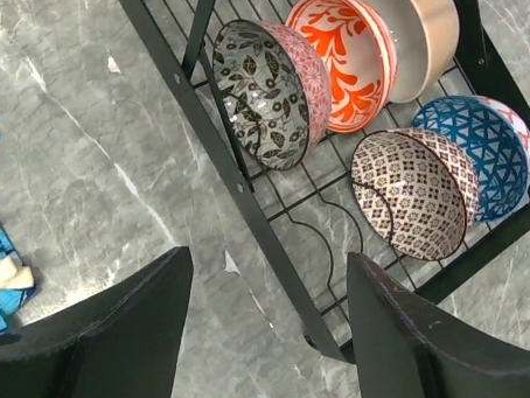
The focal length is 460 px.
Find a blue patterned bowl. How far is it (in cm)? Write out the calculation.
Position in the image: (468, 121)
Opposite edges: (443, 97), (517, 207)
Span in the image = sqrt((517 - 443)**2 + (207 - 97)**2) = 133 px
Physical span ~ 11.0 cm
Depth = focal length * physical span / span in the image = 460 * 11.0 / 133 = 38.0 cm
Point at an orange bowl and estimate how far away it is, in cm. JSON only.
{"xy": [341, 27], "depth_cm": 39.5}
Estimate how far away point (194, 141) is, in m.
0.395
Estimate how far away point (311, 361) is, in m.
0.393
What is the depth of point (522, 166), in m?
0.353
